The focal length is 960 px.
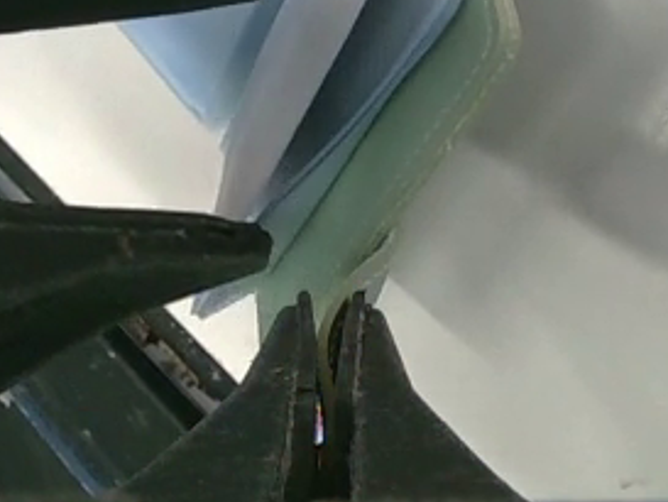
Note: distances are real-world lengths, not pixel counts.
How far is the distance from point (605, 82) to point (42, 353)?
113 mm

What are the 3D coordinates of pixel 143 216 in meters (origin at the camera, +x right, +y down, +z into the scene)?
(-0.030, -0.006, 0.154)

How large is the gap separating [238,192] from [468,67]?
0.076m

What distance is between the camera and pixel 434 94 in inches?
5.68

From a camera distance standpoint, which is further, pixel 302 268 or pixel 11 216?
pixel 302 268

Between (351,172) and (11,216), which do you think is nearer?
(11,216)

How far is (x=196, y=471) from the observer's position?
0.285 ft

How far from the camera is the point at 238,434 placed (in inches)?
3.78

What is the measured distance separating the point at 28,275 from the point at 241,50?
106 mm

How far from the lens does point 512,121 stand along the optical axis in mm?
194

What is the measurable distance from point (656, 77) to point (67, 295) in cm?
10.9

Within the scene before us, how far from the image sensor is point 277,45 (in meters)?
0.201

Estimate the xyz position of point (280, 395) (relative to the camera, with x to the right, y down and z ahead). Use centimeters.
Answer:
(-0.6, 1.6, 10.7)

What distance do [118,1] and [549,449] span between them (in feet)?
0.430

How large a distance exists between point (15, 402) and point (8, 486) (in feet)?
0.152

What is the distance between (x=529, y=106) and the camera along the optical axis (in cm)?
19.0

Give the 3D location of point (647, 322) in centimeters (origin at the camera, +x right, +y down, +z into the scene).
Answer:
(6.2, 1.4, 18.7)

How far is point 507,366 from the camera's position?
0.213 m

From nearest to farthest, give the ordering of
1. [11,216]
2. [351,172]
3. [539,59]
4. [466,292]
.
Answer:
[11,216] < [351,172] < [539,59] < [466,292]

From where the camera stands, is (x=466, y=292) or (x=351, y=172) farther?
(x=466, y=292)

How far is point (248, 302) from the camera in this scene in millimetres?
268

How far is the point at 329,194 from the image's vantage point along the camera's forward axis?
0.167 metres

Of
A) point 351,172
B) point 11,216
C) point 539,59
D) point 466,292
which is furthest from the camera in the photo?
point 466,292
